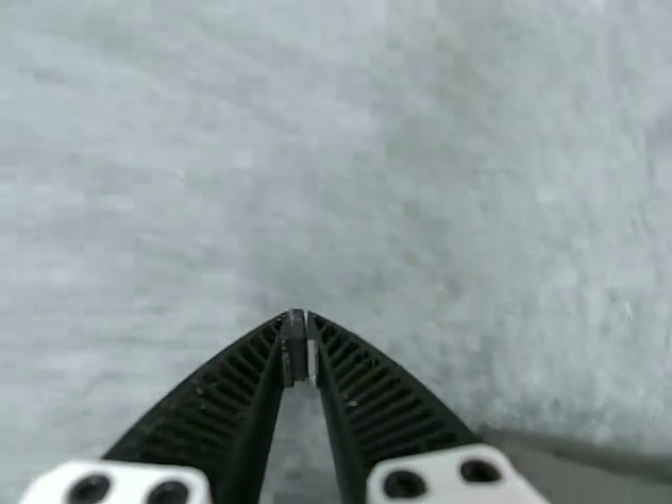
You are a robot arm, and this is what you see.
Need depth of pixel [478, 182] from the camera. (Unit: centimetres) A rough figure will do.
15

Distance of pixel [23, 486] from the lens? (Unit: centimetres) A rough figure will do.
12

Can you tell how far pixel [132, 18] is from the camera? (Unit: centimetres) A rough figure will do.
13

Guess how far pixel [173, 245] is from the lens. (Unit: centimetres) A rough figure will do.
13

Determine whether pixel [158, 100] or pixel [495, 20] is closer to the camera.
pixel [158, 100]

